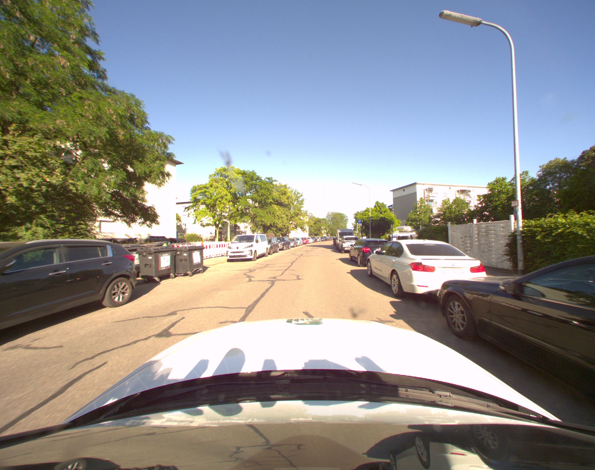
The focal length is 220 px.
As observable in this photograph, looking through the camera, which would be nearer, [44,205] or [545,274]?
[545,274]

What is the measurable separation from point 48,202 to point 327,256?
14.2 m

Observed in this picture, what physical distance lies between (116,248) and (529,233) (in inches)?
472

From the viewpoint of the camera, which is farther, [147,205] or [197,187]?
[197,187]

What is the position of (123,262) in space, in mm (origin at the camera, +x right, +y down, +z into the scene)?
(-4474, 707, 5591)

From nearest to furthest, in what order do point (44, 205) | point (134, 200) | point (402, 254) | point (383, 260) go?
point (402, 254), point (383, 260), point (44, 205), point (134, 200)

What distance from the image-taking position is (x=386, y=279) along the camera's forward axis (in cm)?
653

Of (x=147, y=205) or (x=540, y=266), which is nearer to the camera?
(x=540, y=266)

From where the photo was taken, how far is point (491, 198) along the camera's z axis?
36874 millimetres

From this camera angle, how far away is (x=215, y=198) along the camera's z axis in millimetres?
40741

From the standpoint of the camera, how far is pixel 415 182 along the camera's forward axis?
2544 inches

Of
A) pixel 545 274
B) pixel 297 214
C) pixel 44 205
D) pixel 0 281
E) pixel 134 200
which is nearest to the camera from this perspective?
pixel 545 274

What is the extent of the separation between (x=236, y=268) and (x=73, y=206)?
6.70 m

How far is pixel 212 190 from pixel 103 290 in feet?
122

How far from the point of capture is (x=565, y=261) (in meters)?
2.16

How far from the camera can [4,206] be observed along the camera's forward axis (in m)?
7.54

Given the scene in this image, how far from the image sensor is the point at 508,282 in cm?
255

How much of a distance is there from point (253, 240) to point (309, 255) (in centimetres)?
458

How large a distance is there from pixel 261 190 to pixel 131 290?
30.5m

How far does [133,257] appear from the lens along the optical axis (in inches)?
236

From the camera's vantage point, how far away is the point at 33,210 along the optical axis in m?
7.38

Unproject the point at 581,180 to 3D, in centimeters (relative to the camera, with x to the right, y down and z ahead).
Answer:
(1659, -309, 1319)

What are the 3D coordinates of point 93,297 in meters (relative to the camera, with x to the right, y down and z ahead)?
(-4.48, 1.34, 4.78)
